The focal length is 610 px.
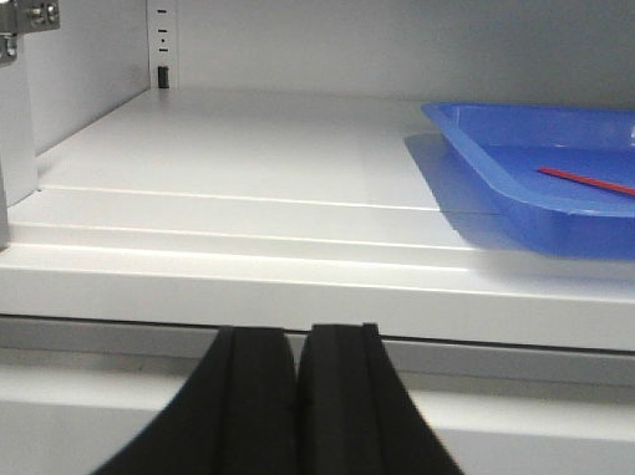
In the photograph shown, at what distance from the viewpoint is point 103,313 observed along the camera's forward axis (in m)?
0.265

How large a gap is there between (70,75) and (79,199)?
154mm

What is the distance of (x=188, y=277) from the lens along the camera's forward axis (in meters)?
0.258

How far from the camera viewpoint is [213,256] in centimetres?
27.6

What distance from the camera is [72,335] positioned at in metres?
0.273

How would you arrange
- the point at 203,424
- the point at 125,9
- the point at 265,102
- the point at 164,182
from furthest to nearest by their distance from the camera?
the point at 265,102
the point at 125,9
the point at 164,182
the point at 203,424

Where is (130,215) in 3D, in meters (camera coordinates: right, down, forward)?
(-0.093, -0.011, 0.304)

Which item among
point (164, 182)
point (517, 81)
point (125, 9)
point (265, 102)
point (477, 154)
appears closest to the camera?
point (477, 154)

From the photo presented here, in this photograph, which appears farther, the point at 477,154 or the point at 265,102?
the point at 265,102

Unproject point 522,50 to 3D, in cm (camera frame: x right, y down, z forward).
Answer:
(21.6, -19.9, 65.2)

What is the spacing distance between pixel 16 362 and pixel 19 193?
87mm

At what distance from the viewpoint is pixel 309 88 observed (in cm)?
66.8

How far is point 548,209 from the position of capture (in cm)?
25.4

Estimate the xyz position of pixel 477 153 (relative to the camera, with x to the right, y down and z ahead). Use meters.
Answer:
(0.086, -0.045, 0.331)

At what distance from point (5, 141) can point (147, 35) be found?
1.237 ft

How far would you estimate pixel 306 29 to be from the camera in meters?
0.643

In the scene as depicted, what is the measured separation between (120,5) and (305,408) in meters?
0.531

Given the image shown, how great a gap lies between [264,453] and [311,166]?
1.107 feet

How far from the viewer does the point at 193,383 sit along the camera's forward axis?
93 mm

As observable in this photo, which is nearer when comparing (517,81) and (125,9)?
(125,9)

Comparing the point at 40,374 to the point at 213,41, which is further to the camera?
the point at 213,41

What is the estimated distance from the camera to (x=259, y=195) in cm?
34.4

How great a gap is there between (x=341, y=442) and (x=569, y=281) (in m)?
0.220
